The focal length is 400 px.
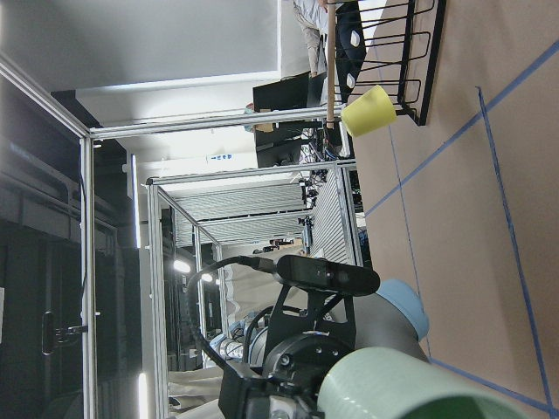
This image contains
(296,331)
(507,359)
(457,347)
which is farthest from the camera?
(457,347)

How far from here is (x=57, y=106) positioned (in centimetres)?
122.9

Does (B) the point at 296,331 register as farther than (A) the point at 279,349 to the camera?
Yes

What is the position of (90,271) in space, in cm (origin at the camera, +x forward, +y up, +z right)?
(128.6, -20.0, -60.6)

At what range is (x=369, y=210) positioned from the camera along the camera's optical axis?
4.240 feet

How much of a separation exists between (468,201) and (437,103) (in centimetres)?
19.3

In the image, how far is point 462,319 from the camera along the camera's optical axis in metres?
0.718

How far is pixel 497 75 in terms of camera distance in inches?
20.99

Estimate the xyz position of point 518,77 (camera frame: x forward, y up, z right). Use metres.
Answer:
(0.492, 0.160, 0.291)

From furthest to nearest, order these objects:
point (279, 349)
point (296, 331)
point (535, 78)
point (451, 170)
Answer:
point (451, 170) > point (535, 78) > point (296, 331) > point (279, 349)

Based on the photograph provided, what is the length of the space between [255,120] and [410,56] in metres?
0.671

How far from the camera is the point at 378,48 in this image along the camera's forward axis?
3.334ft

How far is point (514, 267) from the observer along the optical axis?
1.791 feet

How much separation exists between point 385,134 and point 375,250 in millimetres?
401

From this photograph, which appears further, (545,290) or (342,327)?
(545,290)

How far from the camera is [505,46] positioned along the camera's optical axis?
0.510m

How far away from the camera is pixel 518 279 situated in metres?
0.538

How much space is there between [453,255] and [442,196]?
0.108m

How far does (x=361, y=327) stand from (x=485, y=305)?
345mm

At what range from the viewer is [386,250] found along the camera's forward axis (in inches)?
45.10

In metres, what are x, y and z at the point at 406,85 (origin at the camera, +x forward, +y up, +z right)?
(0.852, 0.258, 0.266)

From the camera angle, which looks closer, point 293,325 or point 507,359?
point 293,325

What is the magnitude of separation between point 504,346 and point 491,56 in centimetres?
41.2
